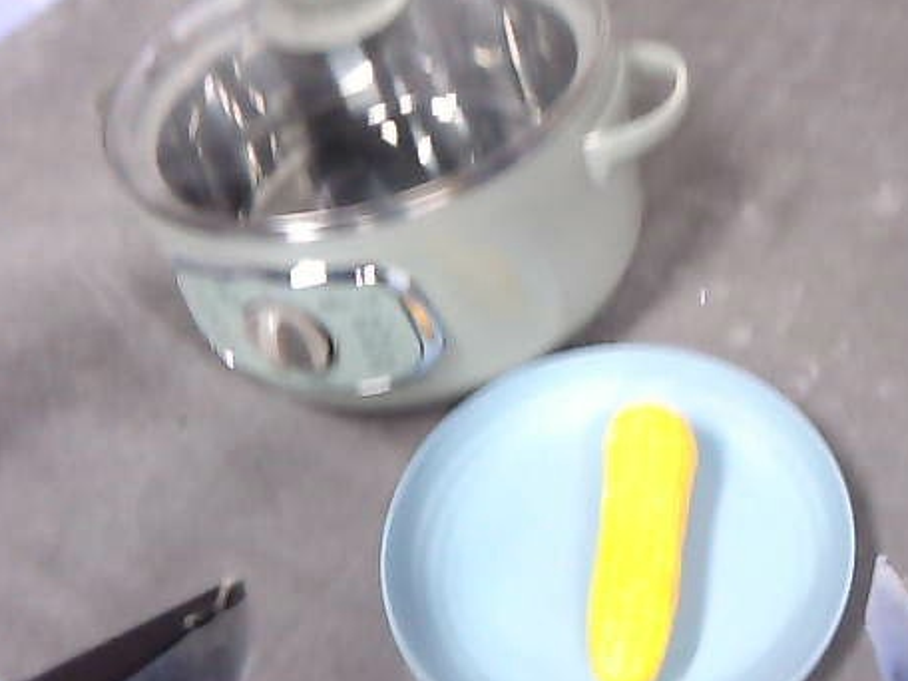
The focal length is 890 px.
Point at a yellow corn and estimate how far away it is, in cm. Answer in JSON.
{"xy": [642, 516], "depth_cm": 36.6}
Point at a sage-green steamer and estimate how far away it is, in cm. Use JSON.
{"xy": [492, 253], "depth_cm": 38.0}
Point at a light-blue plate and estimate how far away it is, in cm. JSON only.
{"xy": [476, 554], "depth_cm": 40.3}
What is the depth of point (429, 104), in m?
0.527
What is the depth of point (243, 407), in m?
0.485
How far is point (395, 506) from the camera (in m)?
0.405
